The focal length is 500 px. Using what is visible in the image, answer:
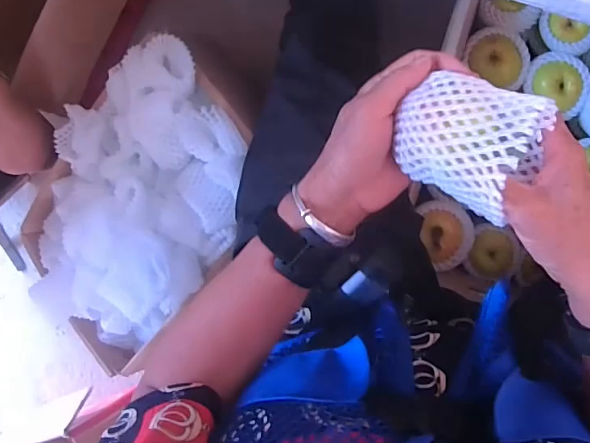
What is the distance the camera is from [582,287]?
0.26 metres

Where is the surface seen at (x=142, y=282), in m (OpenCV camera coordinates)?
(-0.184, 0.075, 0.568)

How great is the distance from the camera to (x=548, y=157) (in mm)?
265

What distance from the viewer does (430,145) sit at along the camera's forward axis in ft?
0.91

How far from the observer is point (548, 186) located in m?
0.26

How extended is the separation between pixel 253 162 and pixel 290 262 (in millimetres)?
227

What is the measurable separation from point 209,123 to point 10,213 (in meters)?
0.78

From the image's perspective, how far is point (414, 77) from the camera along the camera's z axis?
0.30 meters

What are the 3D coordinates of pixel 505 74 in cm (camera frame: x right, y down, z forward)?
(24.7, -17.3, 52.9)

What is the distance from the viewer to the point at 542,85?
527 millimetres

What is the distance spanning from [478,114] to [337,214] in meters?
0.11

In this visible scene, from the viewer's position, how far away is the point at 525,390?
278mm

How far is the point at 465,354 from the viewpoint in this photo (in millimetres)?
328

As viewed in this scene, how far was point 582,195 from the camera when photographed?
0.25 m

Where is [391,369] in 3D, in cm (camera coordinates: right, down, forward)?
(6.3, 10.5, 33.1)
